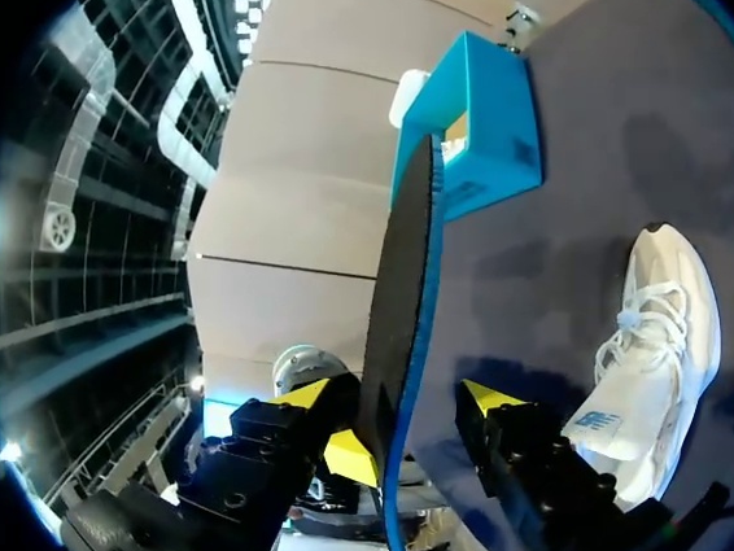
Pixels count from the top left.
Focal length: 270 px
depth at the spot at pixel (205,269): 148.2 centimeters
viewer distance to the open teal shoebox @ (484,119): 31.3 centimeters
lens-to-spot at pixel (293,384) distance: 26.3 centimeters
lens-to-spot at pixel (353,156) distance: 173.6 centimeters
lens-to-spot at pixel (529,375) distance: 31.9 centimeters
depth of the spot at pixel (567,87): 26.1 centimeters
